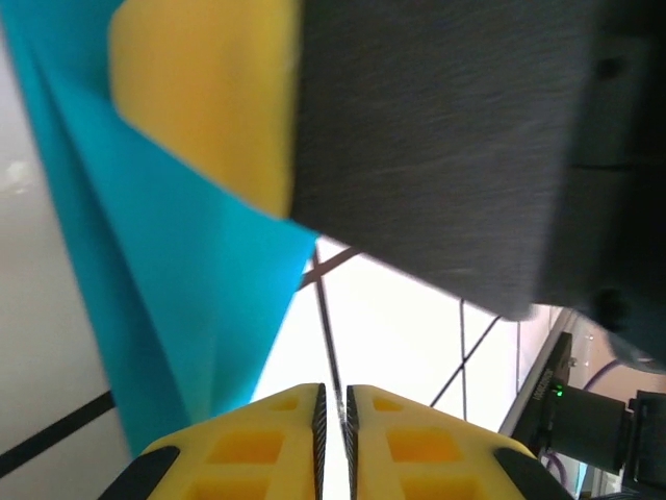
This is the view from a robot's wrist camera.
Prompt: Quick sanity check: point x=162, y=302 more than 20 cm out from the camera?
Response: No

Prompt: Find which of the teal paper at pixel x=198, y=271 and point x=187, y=23 lies farther from the camera.
Response: That's the teal paper at pixel x=198, y=271.

Prompt: Point x=198, y=224 and point x=556, y=178: which is further from the camera?
Response: Point x=198, y=224 lies farther out.

Prompt: What is the depth value of point x=455, y=398? No need to be exact.
Response: I'd say 23 cm.

Prompt: In three-dimensional space, how far apart are point x=198, y=224 and the teal paper at pixel x=198, y=271? No need to be exact.
Response: roughly 1 cm

Prompt: Quick one: depth of point x=144, y=344? No need to be exact.
Response: Close to 9 cm.

